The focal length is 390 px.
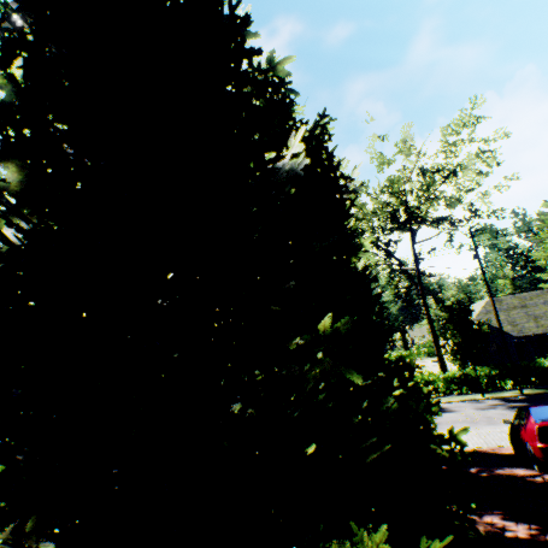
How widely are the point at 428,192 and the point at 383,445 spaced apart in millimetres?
32047

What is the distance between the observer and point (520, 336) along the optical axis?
134 feet

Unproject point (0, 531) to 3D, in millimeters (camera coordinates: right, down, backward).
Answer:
(-1629, 1523, -2228)

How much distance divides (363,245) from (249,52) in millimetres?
6749

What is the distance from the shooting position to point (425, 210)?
3568 cm

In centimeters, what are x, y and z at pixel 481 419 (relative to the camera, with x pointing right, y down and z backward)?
(1130, 795, -2301)

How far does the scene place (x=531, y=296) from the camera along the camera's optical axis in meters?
45.0

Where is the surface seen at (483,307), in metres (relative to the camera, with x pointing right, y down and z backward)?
(23.08, 3.53, -45.69)

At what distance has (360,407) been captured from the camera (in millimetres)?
2225

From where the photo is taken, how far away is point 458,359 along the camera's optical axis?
3013cm

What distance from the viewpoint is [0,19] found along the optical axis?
251cm

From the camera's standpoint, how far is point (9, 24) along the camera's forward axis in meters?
2.73

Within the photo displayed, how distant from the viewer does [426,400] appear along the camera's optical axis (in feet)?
20.9

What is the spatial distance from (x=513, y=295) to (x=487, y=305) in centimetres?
308

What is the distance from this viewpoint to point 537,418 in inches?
436
